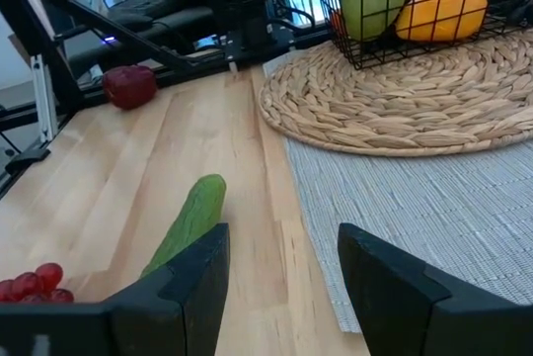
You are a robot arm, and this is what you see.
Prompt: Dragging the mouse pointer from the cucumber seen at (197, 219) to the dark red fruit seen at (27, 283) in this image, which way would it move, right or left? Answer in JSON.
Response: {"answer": "left"}

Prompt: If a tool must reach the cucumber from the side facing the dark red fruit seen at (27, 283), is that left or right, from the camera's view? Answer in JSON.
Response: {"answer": "left"}

